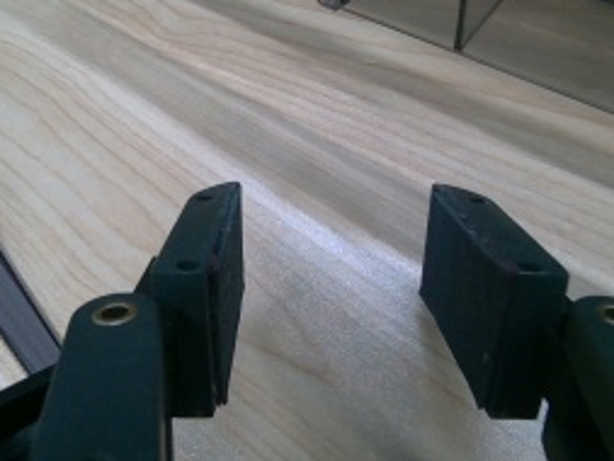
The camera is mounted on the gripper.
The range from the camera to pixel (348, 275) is 116 millimeters.
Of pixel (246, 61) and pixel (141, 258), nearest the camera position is pixel (141, 258).
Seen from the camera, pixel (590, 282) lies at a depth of 110 millimeters.
